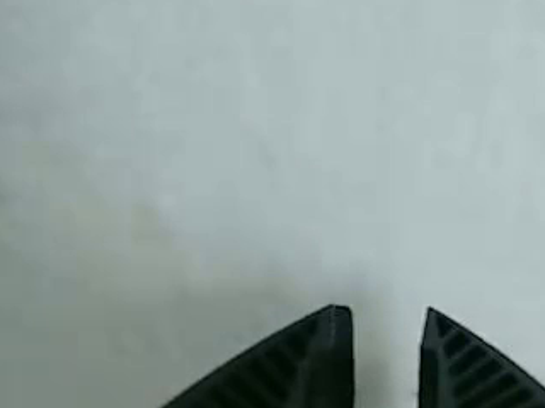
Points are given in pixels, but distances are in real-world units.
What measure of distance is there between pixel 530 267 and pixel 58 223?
84mm

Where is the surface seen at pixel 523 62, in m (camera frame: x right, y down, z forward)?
(0.046, -0.026, 0.136)

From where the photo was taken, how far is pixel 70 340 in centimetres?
14.0

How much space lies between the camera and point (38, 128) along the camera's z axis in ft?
0.475

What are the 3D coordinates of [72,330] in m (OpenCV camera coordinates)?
(-0.034, 0.022, 0.140)

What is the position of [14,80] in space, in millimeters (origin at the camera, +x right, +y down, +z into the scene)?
(-45, -22, 146)

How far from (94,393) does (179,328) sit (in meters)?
0.018

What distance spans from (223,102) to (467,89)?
44 mm

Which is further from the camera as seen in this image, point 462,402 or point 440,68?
point 440,68

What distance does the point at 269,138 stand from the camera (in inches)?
5.51

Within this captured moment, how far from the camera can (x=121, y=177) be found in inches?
5.60

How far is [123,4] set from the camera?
146 millimetres

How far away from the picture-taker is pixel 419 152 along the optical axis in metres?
0.137

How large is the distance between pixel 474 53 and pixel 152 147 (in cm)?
6.1

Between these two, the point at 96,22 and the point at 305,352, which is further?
the point at 96,22

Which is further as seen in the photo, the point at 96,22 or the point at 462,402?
the point at 96,22

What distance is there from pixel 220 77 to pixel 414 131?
3.6 centimetres

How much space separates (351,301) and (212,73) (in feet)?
0.158

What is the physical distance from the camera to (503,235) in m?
0.133

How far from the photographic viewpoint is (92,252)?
0.463ft

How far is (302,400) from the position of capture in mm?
107
